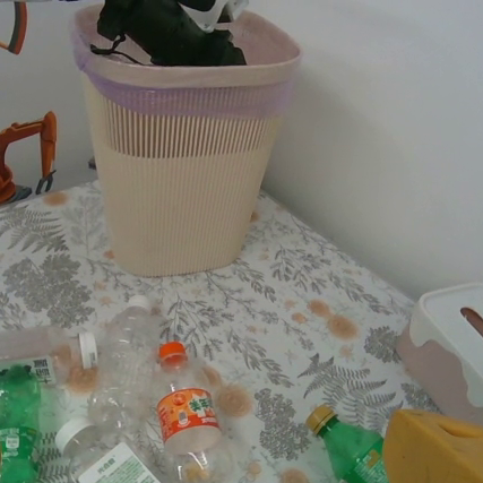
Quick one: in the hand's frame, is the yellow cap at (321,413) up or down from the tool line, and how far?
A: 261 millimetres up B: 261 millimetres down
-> B: 261 millimetres down
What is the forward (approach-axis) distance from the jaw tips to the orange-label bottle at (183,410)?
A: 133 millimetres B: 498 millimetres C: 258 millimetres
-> C: 258 millimetres
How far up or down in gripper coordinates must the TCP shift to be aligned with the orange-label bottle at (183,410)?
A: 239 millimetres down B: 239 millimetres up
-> A: 239 millimetres down
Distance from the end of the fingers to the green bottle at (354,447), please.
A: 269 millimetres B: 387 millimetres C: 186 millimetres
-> B: 387 millimetres
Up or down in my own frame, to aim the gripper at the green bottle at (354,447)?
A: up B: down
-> B: down
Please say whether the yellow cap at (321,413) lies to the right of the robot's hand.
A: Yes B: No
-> A: Yes
